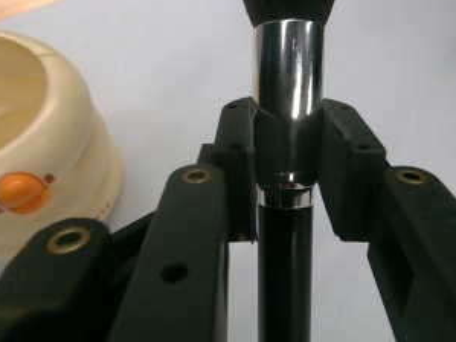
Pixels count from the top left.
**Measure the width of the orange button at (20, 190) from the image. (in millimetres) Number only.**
18

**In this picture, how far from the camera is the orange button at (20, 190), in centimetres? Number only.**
13.4

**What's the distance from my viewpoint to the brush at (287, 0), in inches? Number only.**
3.7

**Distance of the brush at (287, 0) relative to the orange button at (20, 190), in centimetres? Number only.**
12.8

